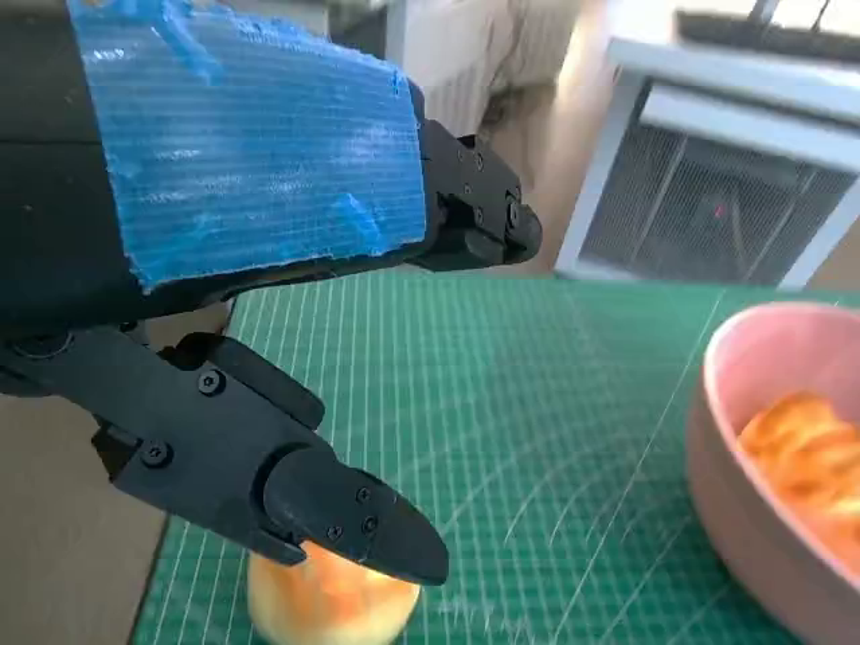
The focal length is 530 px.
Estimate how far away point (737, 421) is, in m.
0.321
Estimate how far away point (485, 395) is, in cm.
34.7
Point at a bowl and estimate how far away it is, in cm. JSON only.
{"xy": [769, 352], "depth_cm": 30.8}
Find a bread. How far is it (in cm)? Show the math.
Location: (324, 601)
Edges: (249, 593), (418, 593)
Size in pixels = 418 - 249 = 169 px
Actual size ≈ 6.9 cm
Depth = focal length · actual size / size in pixels = 530 · 6.9 / 169 = 21.6 cm
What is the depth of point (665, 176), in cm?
124.4
